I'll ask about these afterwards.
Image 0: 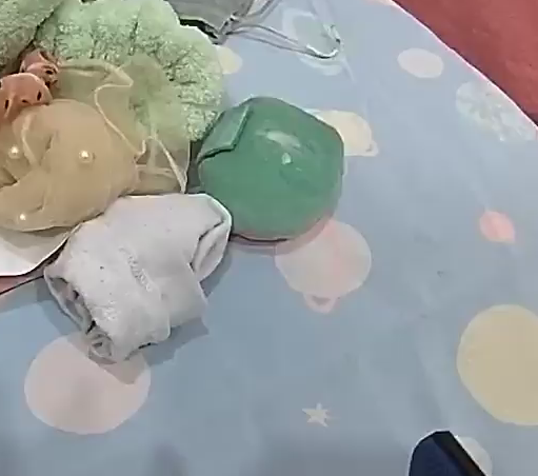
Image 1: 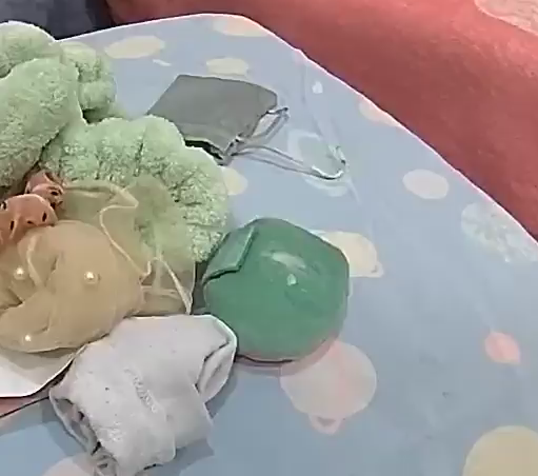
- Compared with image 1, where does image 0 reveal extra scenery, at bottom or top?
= bottom
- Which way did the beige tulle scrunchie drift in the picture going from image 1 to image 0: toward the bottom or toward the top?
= toward the top
